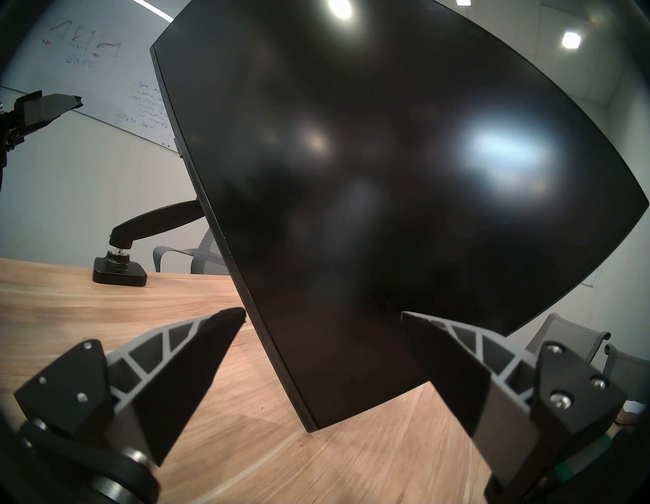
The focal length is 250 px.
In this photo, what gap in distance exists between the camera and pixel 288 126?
0.874 feet

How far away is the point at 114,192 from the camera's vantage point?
1.37 meters

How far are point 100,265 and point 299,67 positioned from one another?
484 mm

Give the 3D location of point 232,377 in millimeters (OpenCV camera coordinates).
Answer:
(-104, 153, 275)

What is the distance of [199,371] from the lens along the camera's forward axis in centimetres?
8.2

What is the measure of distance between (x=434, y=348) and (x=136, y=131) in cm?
197.5

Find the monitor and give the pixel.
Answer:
(370, 183)

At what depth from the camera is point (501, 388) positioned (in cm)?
5.5

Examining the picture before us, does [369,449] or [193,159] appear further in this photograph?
[193,159]

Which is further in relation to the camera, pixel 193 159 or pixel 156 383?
pixel 193 159

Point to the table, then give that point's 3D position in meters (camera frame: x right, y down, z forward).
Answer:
[106,317], at (-0.296, 0.097, 0.294)

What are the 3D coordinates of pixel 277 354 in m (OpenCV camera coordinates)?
(-0.041, 0.101, 0.228)

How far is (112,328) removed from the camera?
27.8 cm

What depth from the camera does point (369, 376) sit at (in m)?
0.20

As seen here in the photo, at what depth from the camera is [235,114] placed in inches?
11.81

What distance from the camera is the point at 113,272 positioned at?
0.41 metres

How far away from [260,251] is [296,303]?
0.07m

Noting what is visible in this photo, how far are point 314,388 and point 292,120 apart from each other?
0.27 meters

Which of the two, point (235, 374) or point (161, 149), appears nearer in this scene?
point (235, 374)
